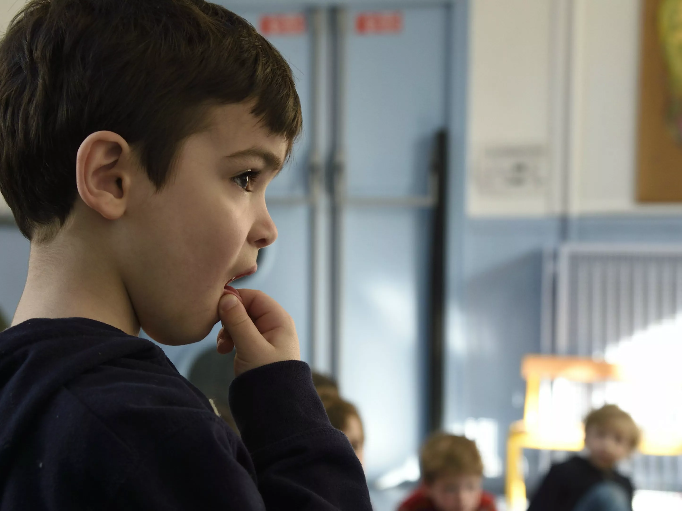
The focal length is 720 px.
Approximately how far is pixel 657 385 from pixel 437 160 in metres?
1.29

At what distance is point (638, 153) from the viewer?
3.14 meters

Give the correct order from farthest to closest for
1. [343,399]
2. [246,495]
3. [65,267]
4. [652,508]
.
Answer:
[652,508], [343,399], [65,267], [246,495]

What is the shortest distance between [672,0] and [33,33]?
3.13 metres

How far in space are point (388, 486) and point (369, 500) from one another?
2864 mm

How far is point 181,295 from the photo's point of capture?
56cm

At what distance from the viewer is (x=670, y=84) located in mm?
3100

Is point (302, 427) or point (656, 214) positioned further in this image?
point (656, 214)

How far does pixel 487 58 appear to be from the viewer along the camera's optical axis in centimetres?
320

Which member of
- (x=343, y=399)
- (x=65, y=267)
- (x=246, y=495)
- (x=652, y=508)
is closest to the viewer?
(x=246, y=495)

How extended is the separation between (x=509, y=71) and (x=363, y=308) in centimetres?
123

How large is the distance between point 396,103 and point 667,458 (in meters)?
1.90

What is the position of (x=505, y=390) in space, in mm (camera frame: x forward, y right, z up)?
(3233, 725, -596)

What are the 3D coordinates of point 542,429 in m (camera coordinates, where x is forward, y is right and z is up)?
(2.84, 0.78, -0.67)

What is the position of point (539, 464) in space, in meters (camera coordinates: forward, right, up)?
(3.16, 0.85, -0.90)

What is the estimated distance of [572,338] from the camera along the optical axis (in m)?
3.15

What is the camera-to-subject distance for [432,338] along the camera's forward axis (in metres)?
3.27

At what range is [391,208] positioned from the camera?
3.33 m

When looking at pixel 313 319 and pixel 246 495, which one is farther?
pixel 313 319

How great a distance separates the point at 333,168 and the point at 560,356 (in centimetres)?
128

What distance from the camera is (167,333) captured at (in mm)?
578

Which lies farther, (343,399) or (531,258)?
(531,258)

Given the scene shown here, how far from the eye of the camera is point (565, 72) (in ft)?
10.4
